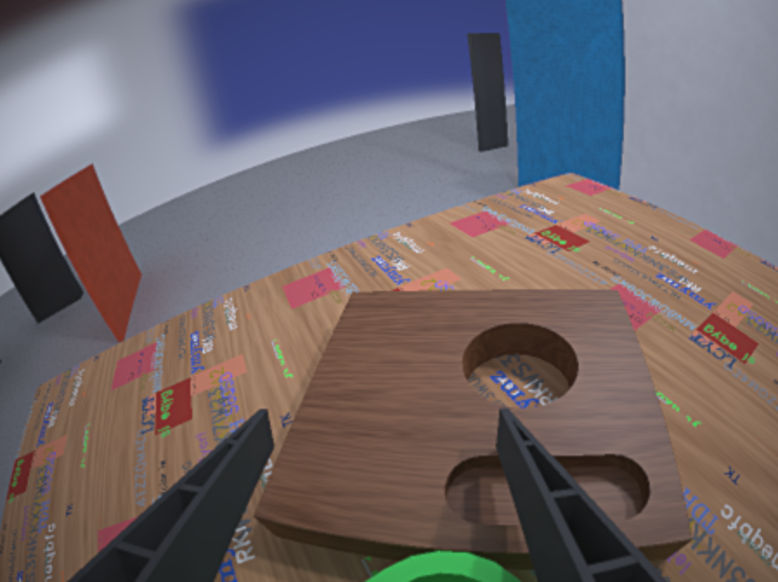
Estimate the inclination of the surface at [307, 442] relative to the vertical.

about 90°

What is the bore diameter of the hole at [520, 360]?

about 0.05 meters

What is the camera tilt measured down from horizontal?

about 34°

